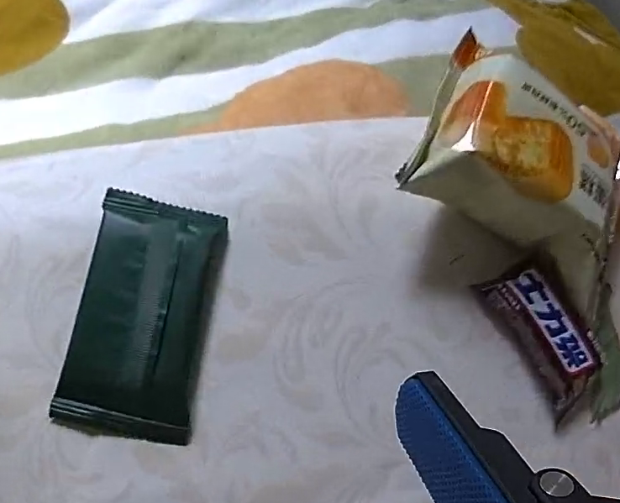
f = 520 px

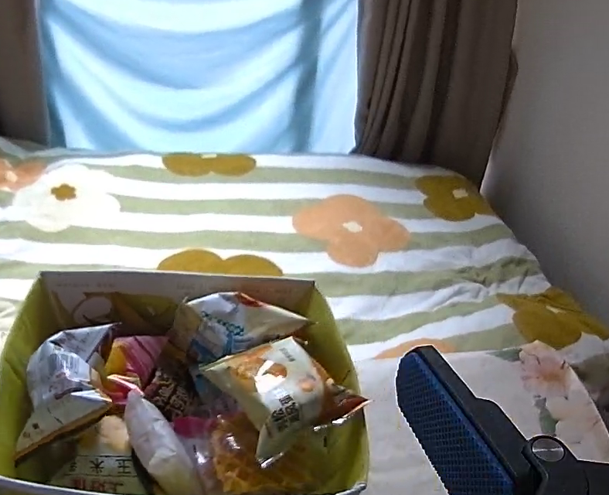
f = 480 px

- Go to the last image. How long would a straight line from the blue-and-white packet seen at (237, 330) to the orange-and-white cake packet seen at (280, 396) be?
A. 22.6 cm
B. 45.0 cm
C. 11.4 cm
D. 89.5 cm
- C. 11.4 cm
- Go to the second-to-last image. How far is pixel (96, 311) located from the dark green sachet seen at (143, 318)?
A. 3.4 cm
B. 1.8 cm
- B. 1.8 cm
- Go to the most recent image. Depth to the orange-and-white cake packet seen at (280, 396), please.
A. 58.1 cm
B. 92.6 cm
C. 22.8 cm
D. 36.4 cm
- D. 36.4 cm
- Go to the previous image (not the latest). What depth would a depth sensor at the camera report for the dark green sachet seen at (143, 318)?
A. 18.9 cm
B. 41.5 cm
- A. 18.9 cm
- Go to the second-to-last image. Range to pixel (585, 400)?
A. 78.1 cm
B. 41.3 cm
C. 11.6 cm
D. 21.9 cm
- D. 21.9 cm
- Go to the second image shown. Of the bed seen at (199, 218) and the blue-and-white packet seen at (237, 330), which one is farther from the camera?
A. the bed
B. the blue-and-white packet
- A. the bed
